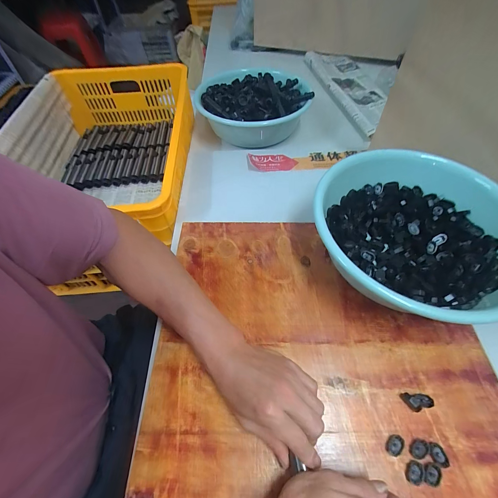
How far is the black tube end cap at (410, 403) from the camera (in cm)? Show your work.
Endpoints: (404, 392), (420, 411)
Actual size ≈ 3.1 cm
Size in the image = √((420 - 404)² + (411 - 392)²) = 25 px
Focal length ≈ 260 px
Depth = focal length · actual size / size in the image = 260 · 3.1 / 25 = 32.2 cm
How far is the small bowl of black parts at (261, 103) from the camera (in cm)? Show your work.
Endpoints: (194, 96), (313, 96)
Actual size ≈ 32.1 cm
Size in the image = 313 - 194 = 119 px
Depth = focal length · actual size / size in the image = 260 · 32.1 / 119 = 70.1 cm
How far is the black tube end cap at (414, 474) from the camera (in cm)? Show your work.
Endpoints: (414, 460), (415, 485)
Actual size ≈ 2.7 cm
Size in the image = √((415 - 414)² + (485 - 460)²) = 25 px
Depth = focal length · actual size / size in the image = 260 · 2.7 / 25 = 28.1 cm
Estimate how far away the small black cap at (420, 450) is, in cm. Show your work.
Endpoints: (419, 438), (419, 459)
Actual size ≈ 2.4 cm
Size in the image = 459 - 438 = 21 px
Depth = focal length · actual size / size in the image = 260 · 2.4 / 21 = 29.7 cm
